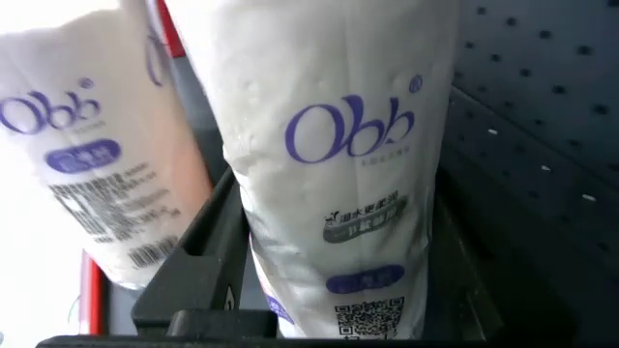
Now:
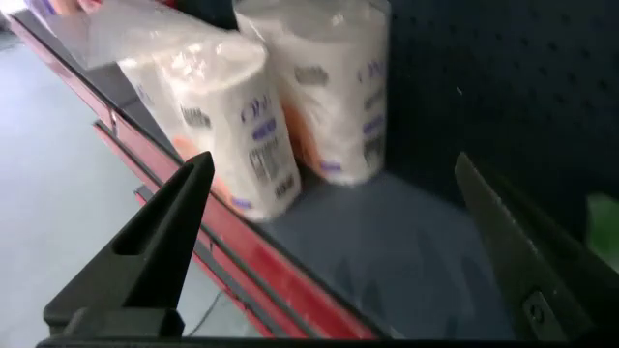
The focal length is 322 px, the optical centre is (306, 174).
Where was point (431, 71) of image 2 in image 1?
[497, 145]
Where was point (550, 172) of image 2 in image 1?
out of view
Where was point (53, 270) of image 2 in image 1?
hidden
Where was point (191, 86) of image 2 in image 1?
out of view
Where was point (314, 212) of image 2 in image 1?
hidden
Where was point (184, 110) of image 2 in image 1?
out of view
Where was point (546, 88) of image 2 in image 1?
out of view
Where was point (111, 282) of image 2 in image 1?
on the gripper
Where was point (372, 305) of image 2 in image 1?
out of view
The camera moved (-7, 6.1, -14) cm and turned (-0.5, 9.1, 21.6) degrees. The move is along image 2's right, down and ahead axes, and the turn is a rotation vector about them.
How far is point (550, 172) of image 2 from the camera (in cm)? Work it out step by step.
Same point in image 1: out of view, so can't triangulate
Depth by eye ~ 30.2 cm
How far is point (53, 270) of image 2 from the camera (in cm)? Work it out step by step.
Same point in image 1: hidden, so can't triangulate
Depth by eye ~ 124.2 cm
